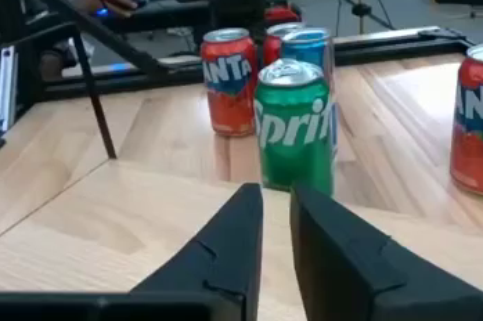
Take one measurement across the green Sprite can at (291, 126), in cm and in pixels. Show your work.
Actual size ≈ 6.2 cm
Endpoints: (256, 126), (334, 126)
Size in the image = 334 - 256 = 78 px
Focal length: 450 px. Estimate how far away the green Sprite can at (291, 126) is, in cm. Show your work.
Depth = focal length · actual size / size in the image = 450 · 6.2 / 78 = 35.8 cm
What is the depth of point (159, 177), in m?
0.393
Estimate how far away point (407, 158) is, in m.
0.459
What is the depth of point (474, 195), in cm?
39.1
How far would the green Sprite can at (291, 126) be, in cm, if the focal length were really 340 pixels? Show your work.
Depth = focal length · actual size / size in the image = 340 · 6.2 / 78 = 27.0 cm
